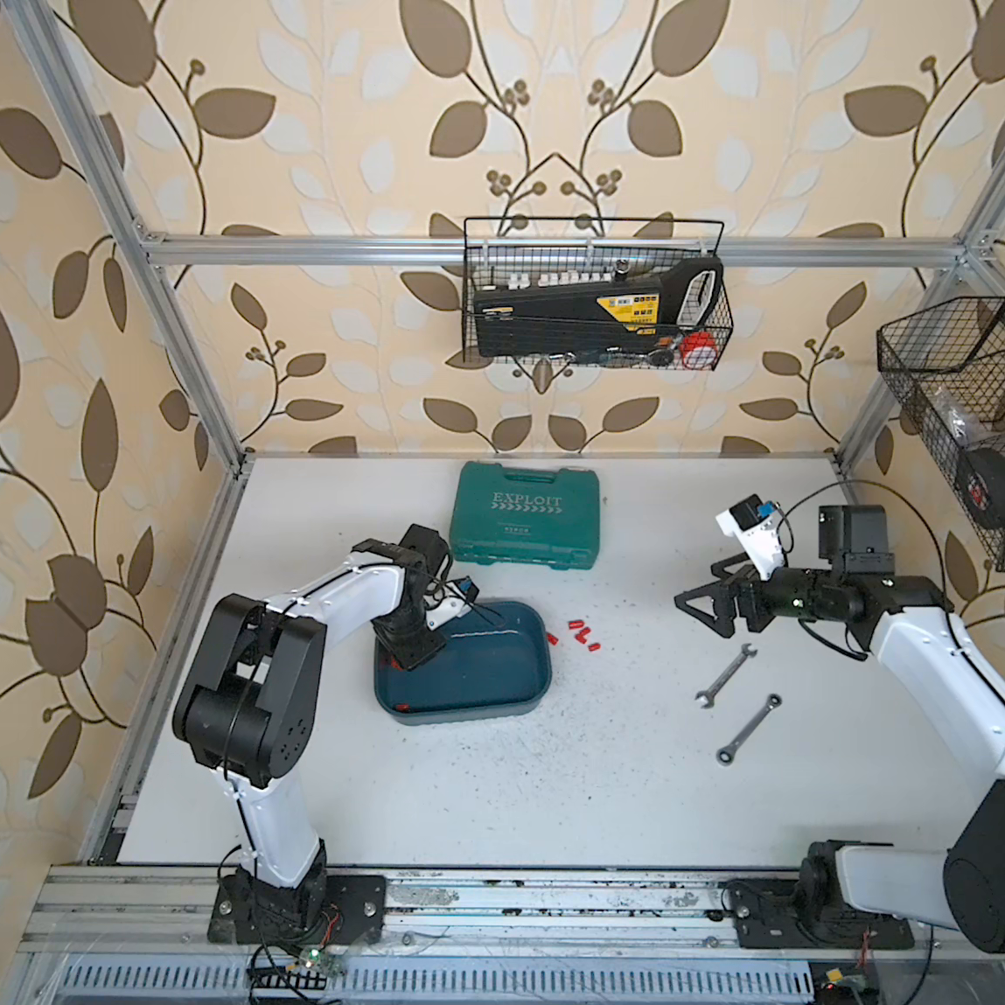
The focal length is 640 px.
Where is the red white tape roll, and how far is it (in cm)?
(698, 349), 87.5 cm
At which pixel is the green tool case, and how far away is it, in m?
(500, 516), 1.081 m
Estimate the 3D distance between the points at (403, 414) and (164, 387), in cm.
39.8
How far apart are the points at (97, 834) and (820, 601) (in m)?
0.956
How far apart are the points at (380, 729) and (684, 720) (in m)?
0.425
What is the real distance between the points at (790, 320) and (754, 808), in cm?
73.6
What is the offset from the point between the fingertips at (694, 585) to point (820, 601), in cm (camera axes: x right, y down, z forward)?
9.4, 0.3, -13.4
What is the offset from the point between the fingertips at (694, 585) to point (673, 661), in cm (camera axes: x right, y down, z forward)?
1.2, 12.9, 14.5
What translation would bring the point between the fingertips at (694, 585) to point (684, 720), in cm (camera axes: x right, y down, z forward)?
1.0, 19.8, 8.3
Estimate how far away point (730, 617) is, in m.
0.720
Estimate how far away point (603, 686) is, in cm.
93.7
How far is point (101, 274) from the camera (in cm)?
88.4
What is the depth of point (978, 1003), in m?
0.700
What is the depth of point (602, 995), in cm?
70.6
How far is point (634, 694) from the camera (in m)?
0.937
